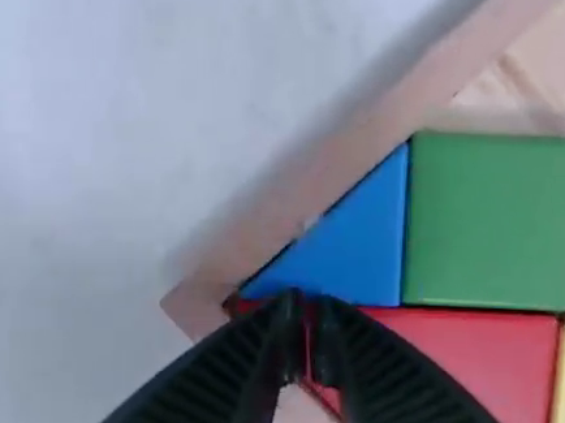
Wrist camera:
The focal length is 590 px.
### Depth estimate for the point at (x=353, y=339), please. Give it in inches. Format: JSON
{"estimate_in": 4.3}

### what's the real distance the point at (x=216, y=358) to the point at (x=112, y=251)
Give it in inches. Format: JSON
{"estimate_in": 1.6}

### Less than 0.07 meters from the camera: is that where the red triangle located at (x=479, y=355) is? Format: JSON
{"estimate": false}

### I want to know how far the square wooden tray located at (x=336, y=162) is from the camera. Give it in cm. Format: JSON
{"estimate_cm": 11.6}

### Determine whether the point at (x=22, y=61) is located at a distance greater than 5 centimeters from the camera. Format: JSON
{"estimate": true}

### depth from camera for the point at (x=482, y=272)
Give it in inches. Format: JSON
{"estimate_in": 4.5}

